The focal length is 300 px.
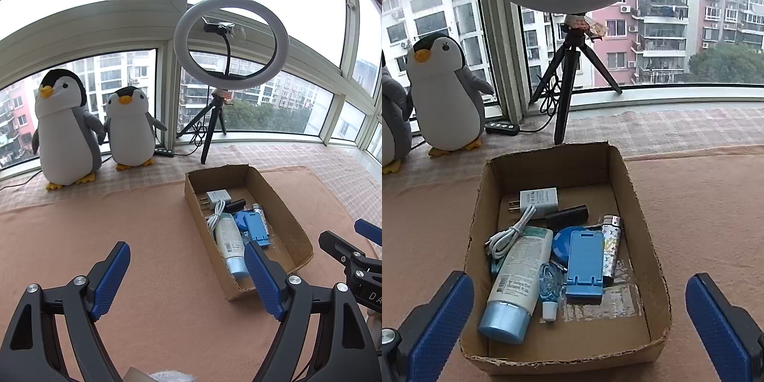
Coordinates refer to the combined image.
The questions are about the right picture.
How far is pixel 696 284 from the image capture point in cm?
10.1

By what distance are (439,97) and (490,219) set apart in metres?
0.225

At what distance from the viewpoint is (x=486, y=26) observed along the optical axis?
1.491 ft

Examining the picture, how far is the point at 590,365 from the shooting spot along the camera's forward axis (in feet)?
0.740

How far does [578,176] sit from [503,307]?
8.97 inches

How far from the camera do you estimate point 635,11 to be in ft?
1.695

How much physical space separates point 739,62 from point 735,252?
50.0cm

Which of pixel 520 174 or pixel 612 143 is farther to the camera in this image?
pixel 612 143

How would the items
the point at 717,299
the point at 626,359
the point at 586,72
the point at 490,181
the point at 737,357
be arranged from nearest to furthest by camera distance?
the point at 737,357 < the point at 717,299 < the point at 626,359 < the point at 490,181 < the point at 586,72

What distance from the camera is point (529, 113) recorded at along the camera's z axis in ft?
2.025

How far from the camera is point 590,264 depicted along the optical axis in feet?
1.085

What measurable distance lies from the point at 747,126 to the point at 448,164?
24.32 inches

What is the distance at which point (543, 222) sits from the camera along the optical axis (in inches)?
15.85

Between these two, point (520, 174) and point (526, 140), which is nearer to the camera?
point (520, 174)

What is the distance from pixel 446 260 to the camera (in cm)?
34.5

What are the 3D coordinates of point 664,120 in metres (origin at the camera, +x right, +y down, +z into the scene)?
(0.191, -0.147, 0.598)

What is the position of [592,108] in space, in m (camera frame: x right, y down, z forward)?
(0.043, -0.184, 0.651)

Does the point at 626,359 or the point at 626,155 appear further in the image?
the point at 626,155

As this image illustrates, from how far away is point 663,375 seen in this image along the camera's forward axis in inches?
9.61

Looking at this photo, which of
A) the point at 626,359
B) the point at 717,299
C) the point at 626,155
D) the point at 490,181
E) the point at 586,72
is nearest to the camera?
the point at 717,299

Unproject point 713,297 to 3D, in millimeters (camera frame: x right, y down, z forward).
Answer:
(47, 36, 89)

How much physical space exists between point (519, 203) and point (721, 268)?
28.7 centimetres

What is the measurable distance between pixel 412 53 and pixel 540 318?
16.81 inches
